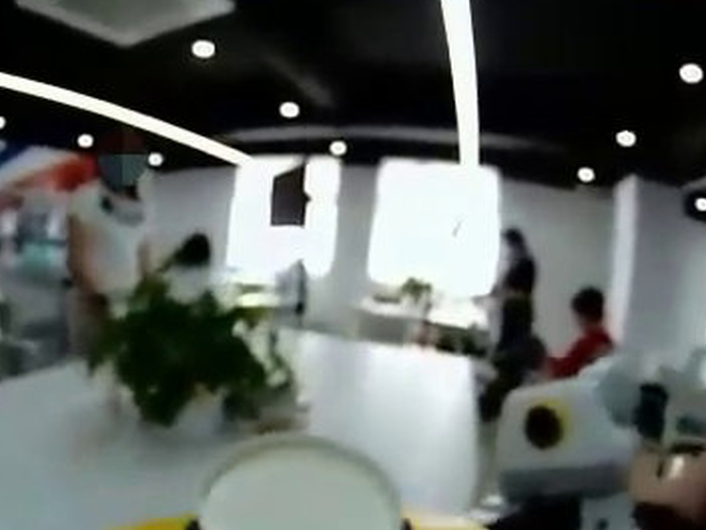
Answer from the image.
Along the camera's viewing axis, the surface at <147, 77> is 3.63 meters out.
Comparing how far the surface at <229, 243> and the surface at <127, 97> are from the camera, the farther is the surface at <229, 243>.
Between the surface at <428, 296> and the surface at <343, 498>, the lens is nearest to the surface at <343, 498>.
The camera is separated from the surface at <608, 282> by 4.53 meters.
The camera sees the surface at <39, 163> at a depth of 4.27 meters.
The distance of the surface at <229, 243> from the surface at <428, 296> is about 2.96 meters.
